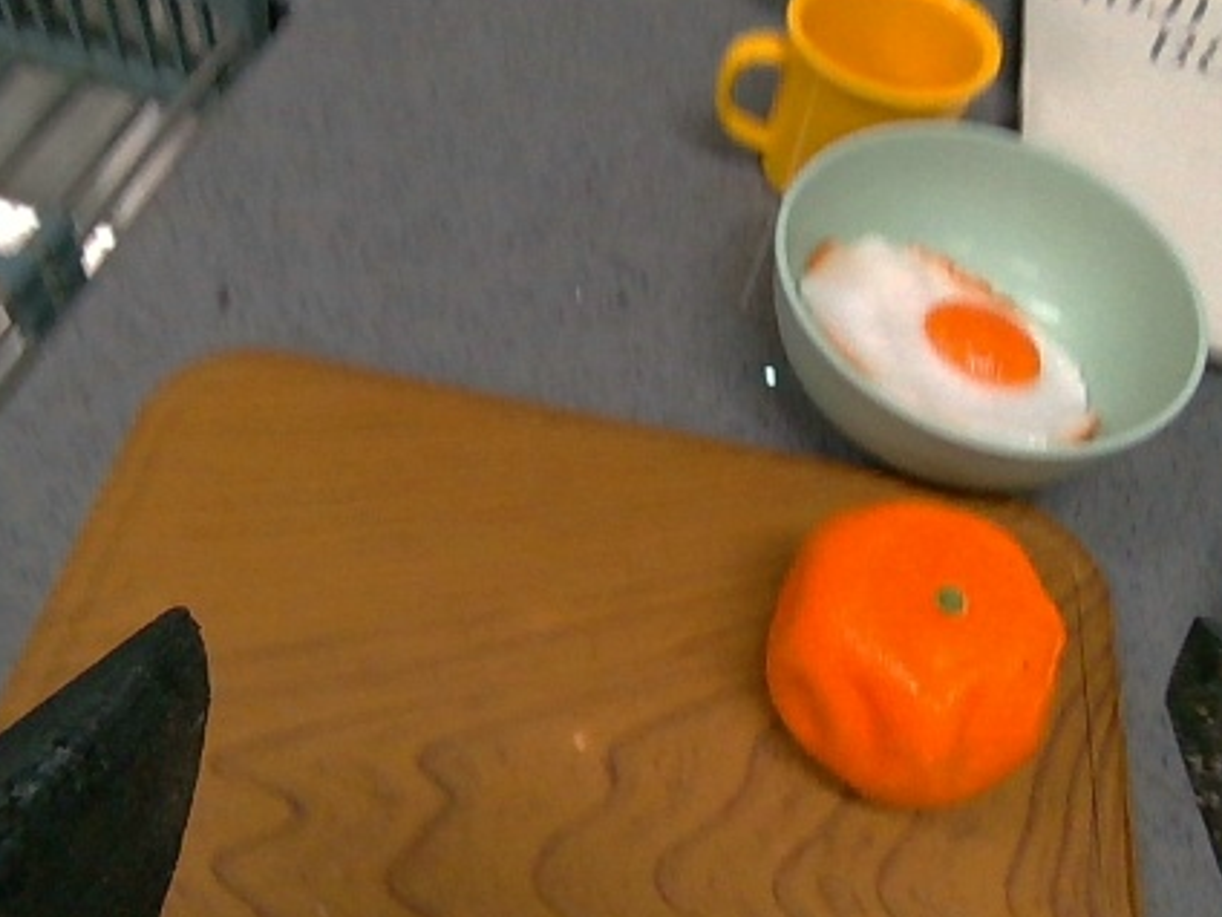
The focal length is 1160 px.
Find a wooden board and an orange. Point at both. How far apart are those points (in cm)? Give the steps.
Wooden board: pixel (520, 860), depth: about 28.4 cm
Orange: pixel (915, 638), depth: about 26.3 cm
Gap across the image: about 10.8 cm
Depth gap = 28.4 - 26.3 = 2.1 cm
Distance = sqrt(gap across the image^2 + depth gap^2) = sqrt(10.8^2 + 2.1^2) = 11.0 cm
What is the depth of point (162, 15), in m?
0.530
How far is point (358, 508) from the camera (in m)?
0.334
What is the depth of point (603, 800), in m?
0.294
